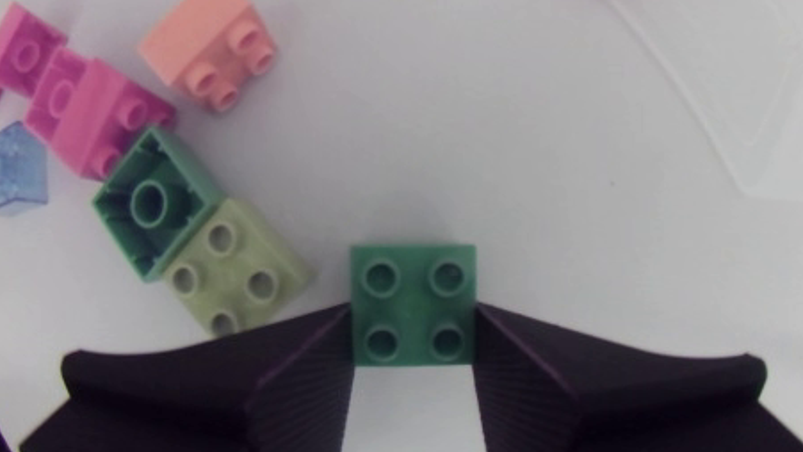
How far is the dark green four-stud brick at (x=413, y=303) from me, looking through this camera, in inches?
3.9
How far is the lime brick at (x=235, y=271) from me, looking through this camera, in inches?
3.8
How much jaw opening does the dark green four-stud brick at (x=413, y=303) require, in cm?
3.1
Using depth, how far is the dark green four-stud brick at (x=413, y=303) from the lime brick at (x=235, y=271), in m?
0.046
